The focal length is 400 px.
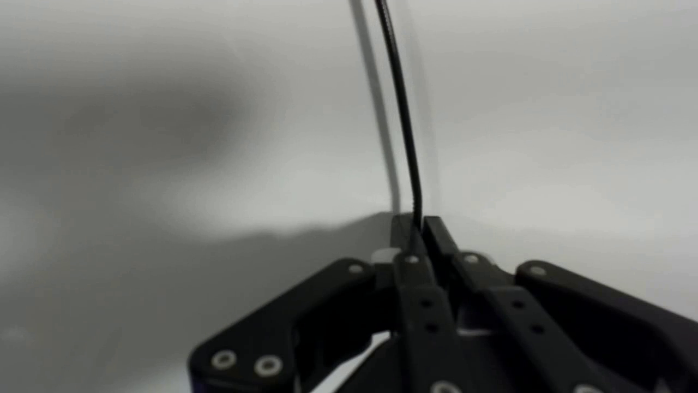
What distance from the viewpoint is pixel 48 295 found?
0.568ft

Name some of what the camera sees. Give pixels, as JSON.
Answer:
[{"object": "cable", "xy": [406, 120]}]

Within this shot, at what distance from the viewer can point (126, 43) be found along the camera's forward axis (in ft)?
0.45

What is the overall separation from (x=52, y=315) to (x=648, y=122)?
0.908 feet

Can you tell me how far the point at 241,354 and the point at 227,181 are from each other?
91mm

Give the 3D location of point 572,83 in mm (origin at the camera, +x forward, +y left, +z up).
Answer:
(165, -91, 47)

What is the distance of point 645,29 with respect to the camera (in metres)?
0.16

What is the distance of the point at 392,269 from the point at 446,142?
0.07 metres

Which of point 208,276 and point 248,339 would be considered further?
point 208,276

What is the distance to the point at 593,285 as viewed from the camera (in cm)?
11.4

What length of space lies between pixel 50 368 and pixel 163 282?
72 millimetres

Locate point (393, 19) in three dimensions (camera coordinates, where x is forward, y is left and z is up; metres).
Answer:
(0.145, -0.016, 0.065)

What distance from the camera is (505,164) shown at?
0.577 feet

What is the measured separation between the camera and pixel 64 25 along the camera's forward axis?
134 millimetres

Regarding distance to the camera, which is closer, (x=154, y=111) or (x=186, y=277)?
(x=154, y=111)

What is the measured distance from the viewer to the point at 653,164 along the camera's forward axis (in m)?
0.19

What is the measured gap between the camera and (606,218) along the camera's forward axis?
7.68 inches

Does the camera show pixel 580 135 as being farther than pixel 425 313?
Yes
